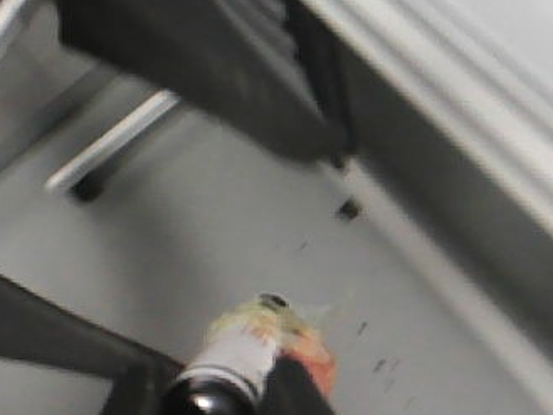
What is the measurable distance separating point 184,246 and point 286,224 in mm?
170

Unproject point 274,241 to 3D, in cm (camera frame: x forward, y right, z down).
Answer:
(126.5, -0.3, 5.2)

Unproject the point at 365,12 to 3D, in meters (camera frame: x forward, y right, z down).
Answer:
(0.410, 0.044, -0.096)

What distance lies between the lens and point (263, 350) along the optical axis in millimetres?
135

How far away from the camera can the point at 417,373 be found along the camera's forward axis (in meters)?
1.13

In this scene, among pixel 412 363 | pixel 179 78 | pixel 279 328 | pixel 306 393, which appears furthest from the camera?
pixel 412 363

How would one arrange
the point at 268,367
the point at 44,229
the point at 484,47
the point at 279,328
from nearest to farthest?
the point at 268,367 < the point at 279,328 < the point at 484,47 < the point at 44,229

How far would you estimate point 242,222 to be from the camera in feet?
4.24

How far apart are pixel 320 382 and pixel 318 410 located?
2.30 inches

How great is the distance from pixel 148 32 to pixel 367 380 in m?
1.02

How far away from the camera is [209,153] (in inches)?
53.12

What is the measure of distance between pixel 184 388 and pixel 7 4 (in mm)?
94

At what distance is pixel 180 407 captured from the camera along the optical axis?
114 mm

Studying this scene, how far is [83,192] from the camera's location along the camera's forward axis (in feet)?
4.54

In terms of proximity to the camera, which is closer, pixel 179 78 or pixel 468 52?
pixel 179 78

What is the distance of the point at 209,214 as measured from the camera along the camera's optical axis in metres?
1.31

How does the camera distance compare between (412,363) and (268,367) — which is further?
(412,363)

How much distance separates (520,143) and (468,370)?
799 millimetres

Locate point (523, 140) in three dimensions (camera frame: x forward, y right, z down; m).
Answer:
(0.364, 0.106, -0.029)

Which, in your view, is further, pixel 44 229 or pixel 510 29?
pixel 44 229

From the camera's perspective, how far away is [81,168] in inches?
53.78

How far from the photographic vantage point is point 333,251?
1.23 meters

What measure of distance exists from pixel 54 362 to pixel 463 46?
0.23 m
